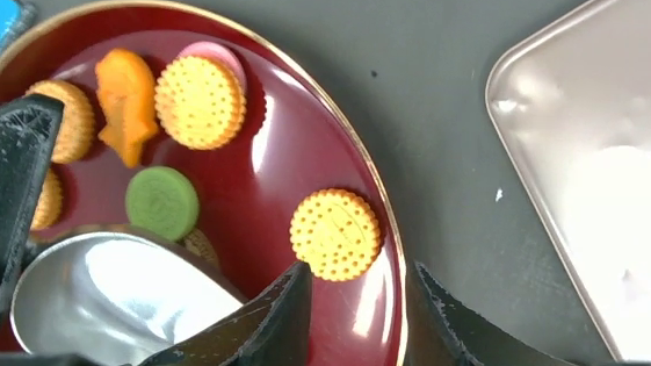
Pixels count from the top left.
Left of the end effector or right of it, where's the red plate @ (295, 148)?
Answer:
left
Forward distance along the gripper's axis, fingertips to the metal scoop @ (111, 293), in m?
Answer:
roughly 0.030 m
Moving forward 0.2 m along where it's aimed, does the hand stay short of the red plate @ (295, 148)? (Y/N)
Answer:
N
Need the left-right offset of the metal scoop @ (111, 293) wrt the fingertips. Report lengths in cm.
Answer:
12.1 cm to the left
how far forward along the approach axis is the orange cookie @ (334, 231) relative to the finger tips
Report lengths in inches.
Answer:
roughly 2.4 in
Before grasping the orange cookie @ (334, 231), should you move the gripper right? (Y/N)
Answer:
N
